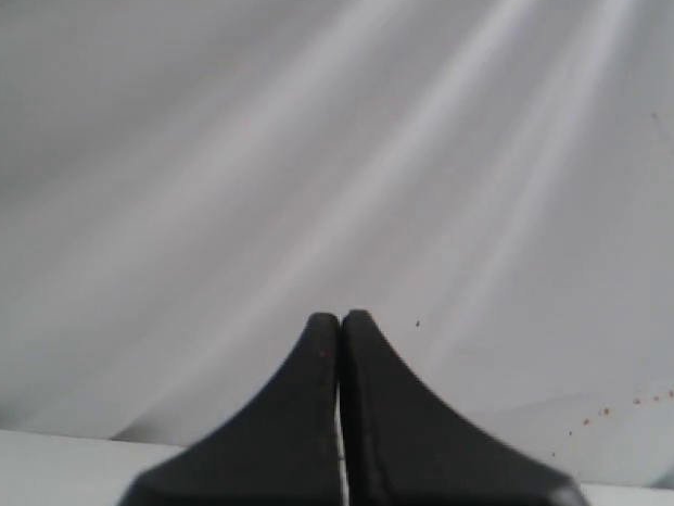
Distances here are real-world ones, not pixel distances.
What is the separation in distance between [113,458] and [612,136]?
2.389 ft

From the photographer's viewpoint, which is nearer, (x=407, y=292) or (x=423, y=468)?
(x=423, y=468)

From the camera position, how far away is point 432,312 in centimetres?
69.4

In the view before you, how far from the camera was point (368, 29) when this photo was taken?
2.048 feet

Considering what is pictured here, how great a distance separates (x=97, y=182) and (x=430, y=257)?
1.407ft

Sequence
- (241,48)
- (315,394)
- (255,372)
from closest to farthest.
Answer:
(315,394) < (241,48) < (255,372)

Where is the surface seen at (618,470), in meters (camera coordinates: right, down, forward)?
(0.371, 0.286, 0.726)

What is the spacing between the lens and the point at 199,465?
6.4cm

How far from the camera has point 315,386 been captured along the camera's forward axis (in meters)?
0.088

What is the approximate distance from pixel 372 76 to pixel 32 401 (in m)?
0.613

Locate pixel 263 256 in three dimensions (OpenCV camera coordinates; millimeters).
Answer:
(-95, 5, 686)

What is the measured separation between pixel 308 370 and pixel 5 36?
72.0 cm

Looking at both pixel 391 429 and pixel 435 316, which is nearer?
pixel 391 429

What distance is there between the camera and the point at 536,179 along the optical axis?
0.660 meters

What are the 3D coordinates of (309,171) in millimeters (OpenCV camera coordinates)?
(-34, -103, 663)

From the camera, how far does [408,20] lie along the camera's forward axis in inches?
24.45

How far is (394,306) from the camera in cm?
69.4

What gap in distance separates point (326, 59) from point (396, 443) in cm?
61.9

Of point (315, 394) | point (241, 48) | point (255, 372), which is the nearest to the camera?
point (315, 394)

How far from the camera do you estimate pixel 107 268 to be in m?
0.691

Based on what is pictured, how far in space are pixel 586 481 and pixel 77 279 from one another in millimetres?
714

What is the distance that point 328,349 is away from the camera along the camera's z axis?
0.105 metres
